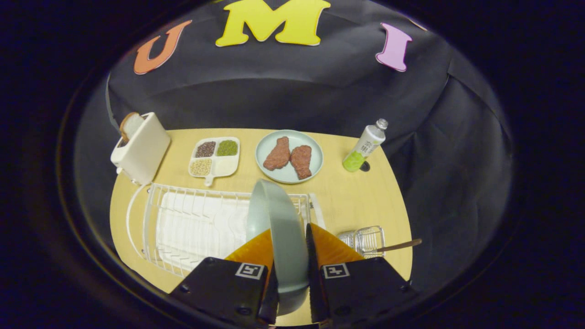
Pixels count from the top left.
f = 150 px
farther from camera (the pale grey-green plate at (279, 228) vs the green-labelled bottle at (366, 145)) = green-labelled bottle
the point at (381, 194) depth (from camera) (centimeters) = 42.8
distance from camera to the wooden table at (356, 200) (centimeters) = 40.4
